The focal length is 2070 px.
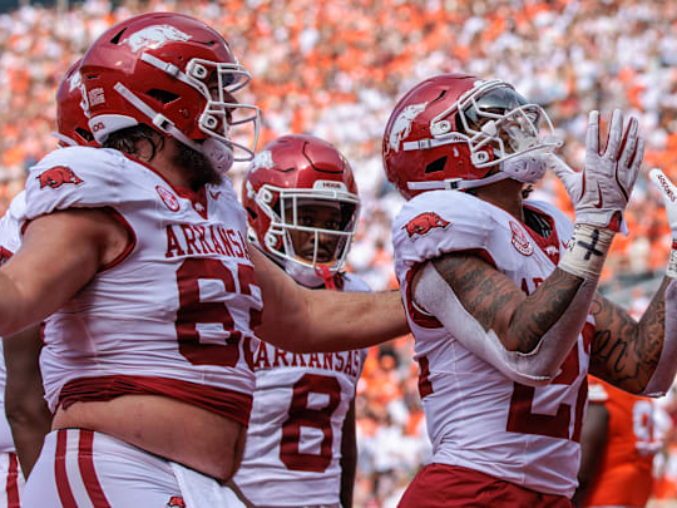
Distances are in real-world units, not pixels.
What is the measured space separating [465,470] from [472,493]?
0.10 meters

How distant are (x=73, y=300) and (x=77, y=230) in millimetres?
275

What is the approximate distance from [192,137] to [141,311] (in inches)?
28.7

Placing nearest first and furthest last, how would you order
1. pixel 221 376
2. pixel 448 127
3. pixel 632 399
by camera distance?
pixel 221 376
pixel 448 127
pixel 632 399

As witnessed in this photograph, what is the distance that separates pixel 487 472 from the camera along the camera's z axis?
5.26m

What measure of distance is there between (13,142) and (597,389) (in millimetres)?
28543

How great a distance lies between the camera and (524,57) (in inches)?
1230

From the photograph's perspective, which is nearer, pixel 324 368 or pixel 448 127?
pixel 448 127

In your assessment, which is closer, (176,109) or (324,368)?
(176,109)

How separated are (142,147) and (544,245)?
4.04 feet

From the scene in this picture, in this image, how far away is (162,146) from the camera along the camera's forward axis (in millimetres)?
5119

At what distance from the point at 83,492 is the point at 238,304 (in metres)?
0.72

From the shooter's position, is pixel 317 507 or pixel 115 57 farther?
pixel 317 507

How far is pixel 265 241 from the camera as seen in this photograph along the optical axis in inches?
332

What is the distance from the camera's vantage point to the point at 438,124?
586cm

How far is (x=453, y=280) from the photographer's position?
5048 mm

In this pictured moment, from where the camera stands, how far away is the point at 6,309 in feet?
12.9

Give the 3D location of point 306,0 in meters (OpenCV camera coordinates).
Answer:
(-0.61, -4.85, 39.65)

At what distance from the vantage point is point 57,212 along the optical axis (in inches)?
172

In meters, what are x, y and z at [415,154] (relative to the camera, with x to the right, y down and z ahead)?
(0.22, -0.29, 5.98)

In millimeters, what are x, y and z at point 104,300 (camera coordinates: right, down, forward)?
(-514, 102, 4547)

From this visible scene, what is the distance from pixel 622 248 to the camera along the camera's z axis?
2439 cm

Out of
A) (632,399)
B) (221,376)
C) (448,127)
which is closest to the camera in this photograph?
(221,376)
